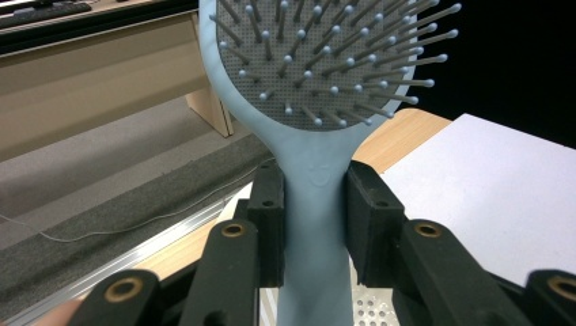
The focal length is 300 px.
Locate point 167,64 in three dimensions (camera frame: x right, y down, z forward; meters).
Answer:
(-0.557, -0.457, 1.359)

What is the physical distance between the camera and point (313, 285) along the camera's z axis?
0.309 feet

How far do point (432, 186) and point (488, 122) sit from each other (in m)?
0.18

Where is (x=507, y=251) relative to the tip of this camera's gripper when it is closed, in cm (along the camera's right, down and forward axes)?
(19.9, 7.7, 16.5)

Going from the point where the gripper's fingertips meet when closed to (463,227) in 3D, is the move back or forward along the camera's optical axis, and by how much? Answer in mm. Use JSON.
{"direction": "forward", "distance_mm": 191}

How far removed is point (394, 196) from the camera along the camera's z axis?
81mm

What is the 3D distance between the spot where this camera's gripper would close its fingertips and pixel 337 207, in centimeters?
2.1

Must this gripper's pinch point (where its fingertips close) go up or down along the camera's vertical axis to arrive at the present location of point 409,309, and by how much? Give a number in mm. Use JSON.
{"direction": "down", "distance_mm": 27}

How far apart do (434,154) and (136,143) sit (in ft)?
5.97

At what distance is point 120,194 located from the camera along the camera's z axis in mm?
1458

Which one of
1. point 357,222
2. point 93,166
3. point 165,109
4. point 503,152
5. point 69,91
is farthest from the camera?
point 165,109

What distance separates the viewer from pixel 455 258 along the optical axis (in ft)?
0.20

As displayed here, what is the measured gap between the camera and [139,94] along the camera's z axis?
1.35m

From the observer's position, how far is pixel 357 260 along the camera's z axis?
0.09m

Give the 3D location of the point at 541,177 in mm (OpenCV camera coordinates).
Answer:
(300, 17, 346)

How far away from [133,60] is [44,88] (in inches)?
13.69

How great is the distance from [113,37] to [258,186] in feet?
4.60

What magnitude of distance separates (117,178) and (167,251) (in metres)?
1.43

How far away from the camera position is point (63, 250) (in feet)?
3.99

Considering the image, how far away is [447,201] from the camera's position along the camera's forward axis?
332 mm

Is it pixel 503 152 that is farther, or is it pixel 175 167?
pixel 175 167

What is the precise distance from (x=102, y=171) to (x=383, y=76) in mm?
1857

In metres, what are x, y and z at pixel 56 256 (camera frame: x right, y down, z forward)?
(-0.951, 0.382, 1.200)

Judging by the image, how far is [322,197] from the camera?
0.09 metres

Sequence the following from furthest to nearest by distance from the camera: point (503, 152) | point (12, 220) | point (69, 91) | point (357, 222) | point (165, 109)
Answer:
point (165, 109)
point (12, 220)
point (69, 91)
point (503, 152)
point (357, 222)

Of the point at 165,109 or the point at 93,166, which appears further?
the point at 165,109

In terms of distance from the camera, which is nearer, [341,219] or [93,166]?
[341,219]
